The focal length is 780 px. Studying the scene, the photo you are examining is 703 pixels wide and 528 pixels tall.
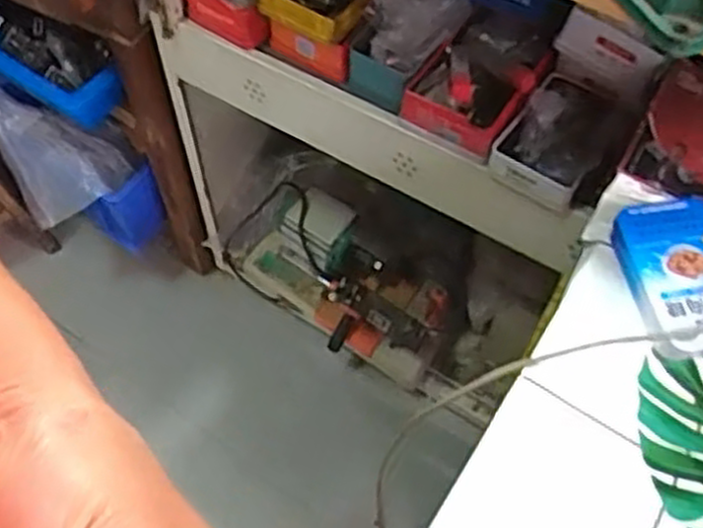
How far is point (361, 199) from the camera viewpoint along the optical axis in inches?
48.07

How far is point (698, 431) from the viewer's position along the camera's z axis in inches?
19.10

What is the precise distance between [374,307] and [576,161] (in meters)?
0.489

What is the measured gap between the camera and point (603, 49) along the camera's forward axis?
72.3cm

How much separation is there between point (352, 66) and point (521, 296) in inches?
19.24

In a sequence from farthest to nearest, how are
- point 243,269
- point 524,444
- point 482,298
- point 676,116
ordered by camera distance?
point 243,269 > point 482,298 > point 676,116 > point 524,444

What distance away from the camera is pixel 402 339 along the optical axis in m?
1.175

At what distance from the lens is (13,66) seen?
1011 mm

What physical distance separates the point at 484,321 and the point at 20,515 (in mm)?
1032

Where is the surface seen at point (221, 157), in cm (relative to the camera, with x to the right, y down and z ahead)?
(-20.9, -17.1, 122.8)

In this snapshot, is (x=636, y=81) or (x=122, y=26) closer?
(x=636, y=81)

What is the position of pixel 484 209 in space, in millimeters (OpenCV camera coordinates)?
(133, -56, 801)

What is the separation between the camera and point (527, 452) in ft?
1.562

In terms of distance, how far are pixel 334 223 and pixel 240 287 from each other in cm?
23.0

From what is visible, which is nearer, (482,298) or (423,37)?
(423,37)

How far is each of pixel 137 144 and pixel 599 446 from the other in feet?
2.706

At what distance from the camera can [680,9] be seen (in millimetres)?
414

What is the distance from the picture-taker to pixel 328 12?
78.5cm

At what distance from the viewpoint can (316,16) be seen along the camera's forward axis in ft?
2.469

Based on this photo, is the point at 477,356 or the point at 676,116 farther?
the point at 477,356

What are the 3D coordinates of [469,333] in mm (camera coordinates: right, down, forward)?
(172, 100, 1181)

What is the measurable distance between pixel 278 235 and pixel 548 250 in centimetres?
53.9

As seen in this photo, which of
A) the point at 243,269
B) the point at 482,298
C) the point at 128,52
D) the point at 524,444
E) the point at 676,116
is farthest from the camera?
the point at 243,269
